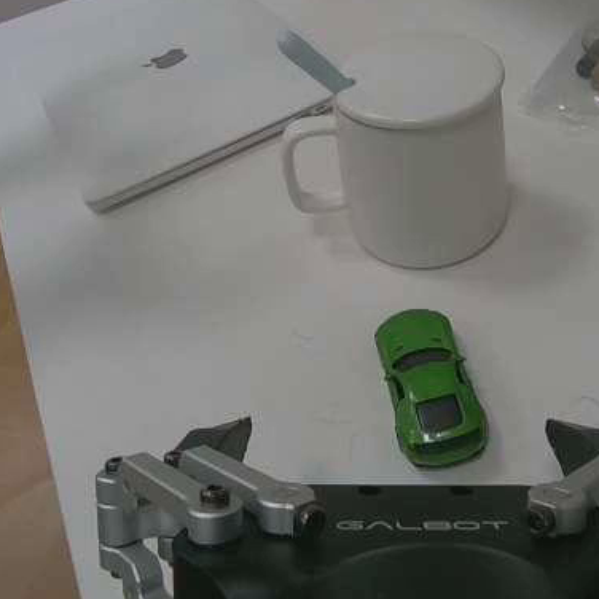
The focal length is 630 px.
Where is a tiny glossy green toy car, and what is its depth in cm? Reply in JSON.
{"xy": [429, 387], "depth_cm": 26.7}
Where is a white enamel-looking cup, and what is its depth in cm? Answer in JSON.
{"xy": [418, 147], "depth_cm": 28.9}
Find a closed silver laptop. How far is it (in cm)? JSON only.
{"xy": [179, 80], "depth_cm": 50.7}
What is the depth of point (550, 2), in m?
0.54
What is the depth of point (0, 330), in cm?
138.5
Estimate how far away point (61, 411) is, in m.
0.31
